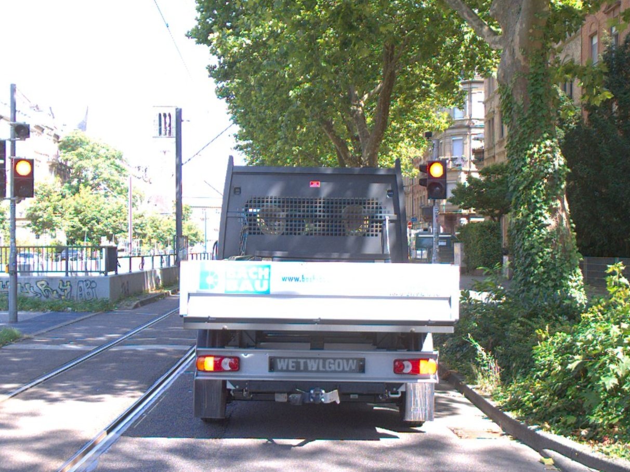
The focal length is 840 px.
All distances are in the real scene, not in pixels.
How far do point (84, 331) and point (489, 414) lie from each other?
948 cm

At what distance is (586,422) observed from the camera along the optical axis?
661 centimetres

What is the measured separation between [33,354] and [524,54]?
7.85m

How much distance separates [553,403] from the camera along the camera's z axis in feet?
23.2

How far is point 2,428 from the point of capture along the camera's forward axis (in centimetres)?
702

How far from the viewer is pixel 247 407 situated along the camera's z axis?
8.00 m

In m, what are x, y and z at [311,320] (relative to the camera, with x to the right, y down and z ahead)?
(-0.03, 0.60, 6.22)

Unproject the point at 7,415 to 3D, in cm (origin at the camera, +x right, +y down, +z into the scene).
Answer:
(-282, 157, 766)

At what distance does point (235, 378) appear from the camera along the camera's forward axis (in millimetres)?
6551

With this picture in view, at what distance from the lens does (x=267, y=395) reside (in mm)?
7248

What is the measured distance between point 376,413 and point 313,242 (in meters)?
1.87

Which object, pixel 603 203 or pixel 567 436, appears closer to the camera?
pixel 567 436

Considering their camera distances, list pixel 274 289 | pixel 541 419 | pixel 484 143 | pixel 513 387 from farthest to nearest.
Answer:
pixel 484 143 > pixel 513 387 > pixel 541 419 > pixel 274 289

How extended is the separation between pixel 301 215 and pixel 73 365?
4246 mm

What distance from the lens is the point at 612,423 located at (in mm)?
6217

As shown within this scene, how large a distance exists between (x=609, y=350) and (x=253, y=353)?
2814mm

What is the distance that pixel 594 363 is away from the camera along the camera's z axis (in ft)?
21.6

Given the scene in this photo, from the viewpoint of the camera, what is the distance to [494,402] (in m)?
8.03

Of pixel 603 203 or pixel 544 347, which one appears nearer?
pixel 544 347

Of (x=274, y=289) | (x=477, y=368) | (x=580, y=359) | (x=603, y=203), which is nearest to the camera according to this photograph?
(x=274, y=289)

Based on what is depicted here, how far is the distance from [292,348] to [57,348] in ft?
21.0

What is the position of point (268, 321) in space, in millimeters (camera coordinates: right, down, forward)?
(-347, 602, 6211)
